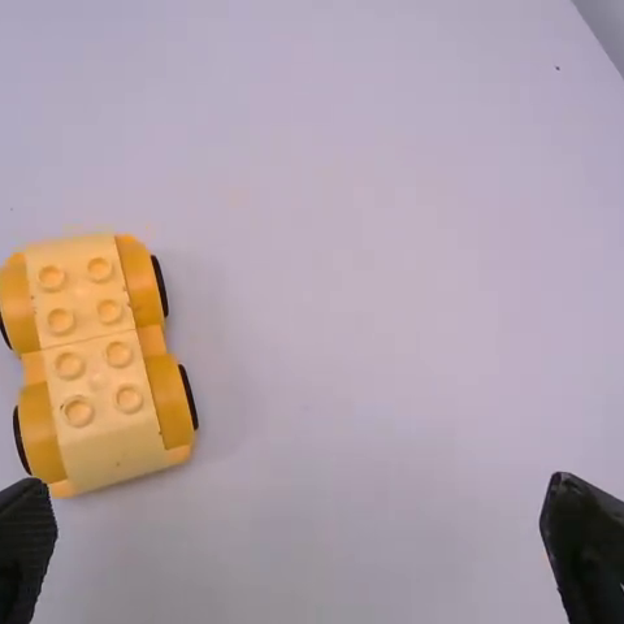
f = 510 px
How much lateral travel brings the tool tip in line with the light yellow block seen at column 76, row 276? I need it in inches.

left: 3 inches

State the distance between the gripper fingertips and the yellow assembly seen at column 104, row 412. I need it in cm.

roughly 10 centimeters

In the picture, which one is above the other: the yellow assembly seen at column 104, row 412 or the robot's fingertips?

the yellow assembly seen at column 104, row 412

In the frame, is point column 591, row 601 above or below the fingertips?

below

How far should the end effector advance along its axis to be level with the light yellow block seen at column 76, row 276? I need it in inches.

roughly 4 inches

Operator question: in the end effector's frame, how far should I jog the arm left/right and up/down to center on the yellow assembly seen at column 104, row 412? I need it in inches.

left: 2 inches, down: 1 inch

